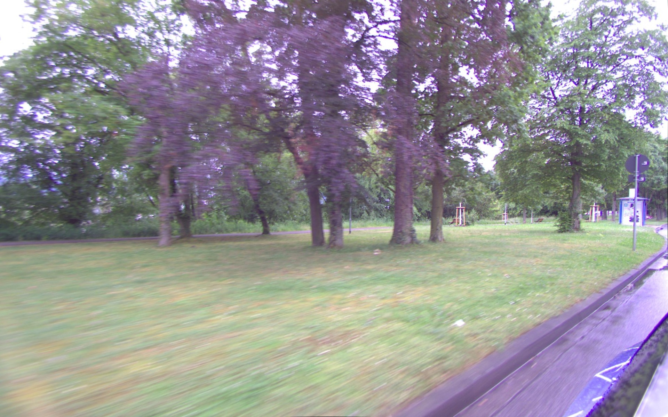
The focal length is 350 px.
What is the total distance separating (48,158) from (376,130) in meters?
24.2

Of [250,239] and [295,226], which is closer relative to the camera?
[250,239]

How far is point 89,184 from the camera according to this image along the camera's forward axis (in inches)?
902

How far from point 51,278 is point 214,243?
8.74 meters

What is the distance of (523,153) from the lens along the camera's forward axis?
24.1 m

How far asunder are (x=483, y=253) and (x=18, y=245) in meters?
18.1

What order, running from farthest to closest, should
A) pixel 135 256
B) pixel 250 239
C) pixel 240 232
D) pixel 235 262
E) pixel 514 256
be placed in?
pixel 240 232, pixel 250 239, pixel 135 256, pixel 235 262, pixel 514 256

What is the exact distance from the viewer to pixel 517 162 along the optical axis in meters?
23.1

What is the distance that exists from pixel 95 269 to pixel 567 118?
20766 mm

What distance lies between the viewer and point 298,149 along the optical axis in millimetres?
7634

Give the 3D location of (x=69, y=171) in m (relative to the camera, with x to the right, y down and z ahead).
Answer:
(-17.14, -2.11, 22.76)

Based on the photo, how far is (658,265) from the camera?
8847 millimetres

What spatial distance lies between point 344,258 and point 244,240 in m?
9.48

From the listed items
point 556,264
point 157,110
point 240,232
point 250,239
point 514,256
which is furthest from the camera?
point 240,232

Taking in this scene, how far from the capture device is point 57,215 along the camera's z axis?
23427mm

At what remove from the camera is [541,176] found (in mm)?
20069

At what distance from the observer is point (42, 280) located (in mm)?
7197

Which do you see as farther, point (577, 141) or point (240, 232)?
point (240, 232)

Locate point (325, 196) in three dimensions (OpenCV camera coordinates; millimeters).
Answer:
(-150, -287, 12161)

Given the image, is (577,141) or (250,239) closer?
(250,239)

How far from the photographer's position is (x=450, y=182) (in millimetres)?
15644

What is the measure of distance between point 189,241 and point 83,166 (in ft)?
38.7

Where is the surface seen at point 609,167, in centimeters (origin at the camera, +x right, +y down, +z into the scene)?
(1442, -185, 1781)
